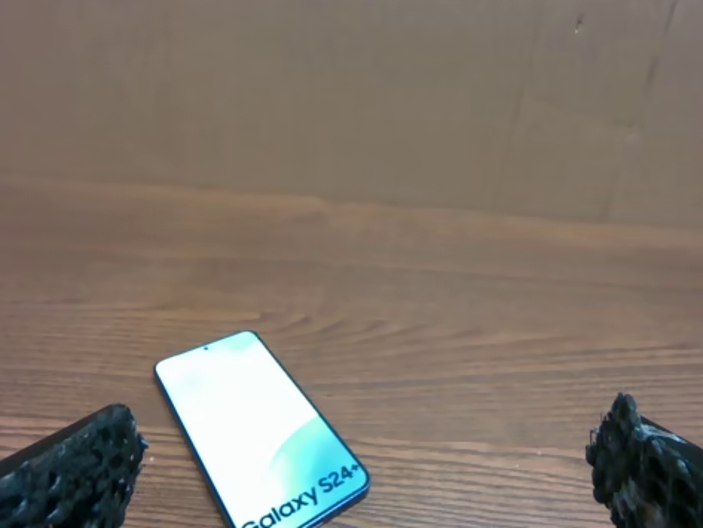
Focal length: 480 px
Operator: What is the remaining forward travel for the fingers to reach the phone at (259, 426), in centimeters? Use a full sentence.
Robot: Along the tool axis, the phone at (259, 426) sits beyond the tool tip by 15 cm.
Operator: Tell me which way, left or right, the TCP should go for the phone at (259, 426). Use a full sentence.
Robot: To bring the tool in line with the phone at (259, 426), nudge it left.
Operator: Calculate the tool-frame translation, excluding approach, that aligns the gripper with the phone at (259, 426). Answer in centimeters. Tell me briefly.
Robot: It's 7 cm left and 14 cm down.
